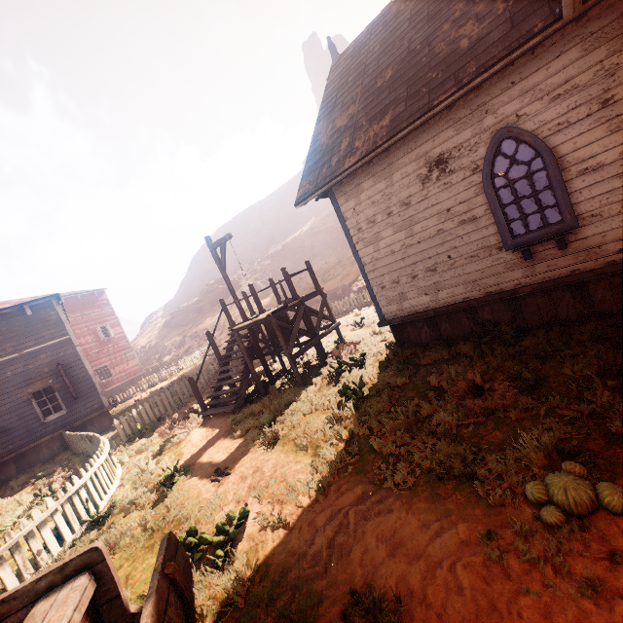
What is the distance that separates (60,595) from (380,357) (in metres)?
7.85

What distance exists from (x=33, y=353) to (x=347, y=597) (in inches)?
700

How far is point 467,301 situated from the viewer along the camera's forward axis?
7.15 meters

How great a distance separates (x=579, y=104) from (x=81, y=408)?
20350mm

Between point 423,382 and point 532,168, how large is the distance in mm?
12499

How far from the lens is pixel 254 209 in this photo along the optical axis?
77.2m

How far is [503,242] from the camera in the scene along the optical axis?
6.38 metres

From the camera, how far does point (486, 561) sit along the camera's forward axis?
2.66 m

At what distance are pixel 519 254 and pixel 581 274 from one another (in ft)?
3.49

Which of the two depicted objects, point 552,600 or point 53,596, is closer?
point 53,596

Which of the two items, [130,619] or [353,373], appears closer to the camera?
[130,619]

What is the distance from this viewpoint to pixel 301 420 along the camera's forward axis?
277 inches

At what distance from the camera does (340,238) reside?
1791 inches

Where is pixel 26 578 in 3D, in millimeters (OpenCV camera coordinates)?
(-4627, 4343, 5062)

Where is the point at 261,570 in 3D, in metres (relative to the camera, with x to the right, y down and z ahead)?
(-0.57, 2.96, 3.55)

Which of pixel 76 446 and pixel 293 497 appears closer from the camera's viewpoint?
pixel 293 497

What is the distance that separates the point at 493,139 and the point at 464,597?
6.91 meters

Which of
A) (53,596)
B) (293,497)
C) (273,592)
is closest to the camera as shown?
(53,596)

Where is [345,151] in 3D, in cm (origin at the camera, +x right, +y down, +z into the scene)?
(85, -405, 789)

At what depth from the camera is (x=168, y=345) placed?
48188 mm

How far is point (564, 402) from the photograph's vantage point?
4035 millimetres

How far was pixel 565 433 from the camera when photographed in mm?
3619

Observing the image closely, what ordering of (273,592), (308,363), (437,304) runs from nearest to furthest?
(273,592), (437,304), (308,363)
